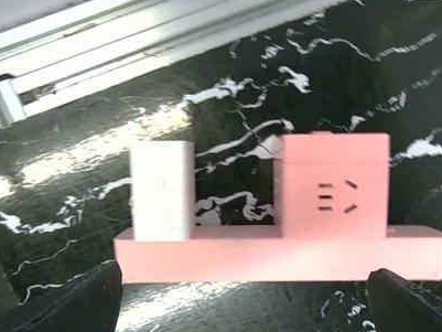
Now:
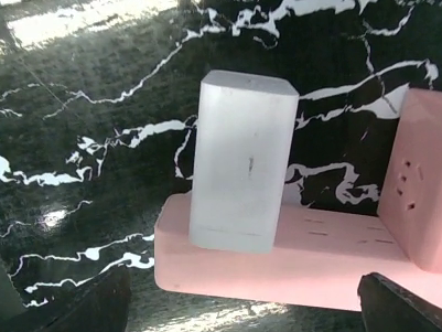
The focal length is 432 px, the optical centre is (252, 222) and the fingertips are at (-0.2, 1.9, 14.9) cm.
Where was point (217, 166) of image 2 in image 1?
[144, 188]
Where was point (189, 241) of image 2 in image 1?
[135, 241]
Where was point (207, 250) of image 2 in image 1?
[147, 244]
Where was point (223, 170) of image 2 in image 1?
[148, 190]
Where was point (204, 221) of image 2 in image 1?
[141, 224]
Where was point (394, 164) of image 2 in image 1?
[274, 186]
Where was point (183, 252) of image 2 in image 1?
[133, 249]
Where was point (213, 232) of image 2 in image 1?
[148, 230]
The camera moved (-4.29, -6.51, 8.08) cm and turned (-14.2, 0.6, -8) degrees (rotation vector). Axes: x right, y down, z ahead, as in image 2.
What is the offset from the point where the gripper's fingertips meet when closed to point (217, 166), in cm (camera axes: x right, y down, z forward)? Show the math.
Same point in image 1: (144, 188)
Lens distortion: small
With the camera's turn undone = (144, 188) rotated by (14.2, -0.6, 8) degrees = (147, 59)
Shift in y = 59 - 166 = -107 px
Pixels from centre = 59 - 222 = -163 px
Depth = (focal length × move down - pixels from centre × move ahead) / shift = (432 × (-6.51) - (-163) × 8.08) / (-107) = (-2812.32 - (-1317.04)) / (-107) = -1495.28 / (-107) = 14.0 cm
Right of the camera = (x - centre x) × depth / focal length = (217 - 252) × 14.0 / 432 = -1.1 cm
Down from the camera = (y - centre y) × depth / focal length = (166 - 222) × 14.0 / 432 = -1.8 cm
Offset = (right, down, depth) - fingertips = (-1.1, -1.8, 14.0) - (-0.2, 1.9, 14.9) = (-0.9, -3.7, -0.9) cm
If I closed now, would that point be between the fingertips? no
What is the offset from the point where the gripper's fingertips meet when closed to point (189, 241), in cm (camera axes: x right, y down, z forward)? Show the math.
Same point in image 1: (135, 241)
Lens distortion: small
With the camera's turn undone = (135, 241) rotated by (14.2, -0.6, 8) degrees = (133, 115)
Shift in y = 115 - 241 = -126 px
Pixels from centre = 115 - 222 = -107 px
Depth = (focal length × move down - pixels from centre × move ahead) / shift = (432 × (-6.51) - (-107) × 8.08) / (-126) = (-2812.32 - (-864.56)) / (-126) = -1947.76 / (-126) = 15.5 cm
Right of the camera = (x - centre x) × depth / focal length = (189 - 252) × 15.5 / 432 = -2.3 cm
Down from the camera = (y - centre y) × depth / focal length = (241 - 222) × 15.5 / 432 = 0.7 cm
Offset = (right, down, depth) - fingertips = (-2.3, 0.7, 15.5) - (-0.2, 1.9, 14.9) = (-2.1, -1.2, 0.6) cm
If I closed now, would that point be between the fingertips? maybe
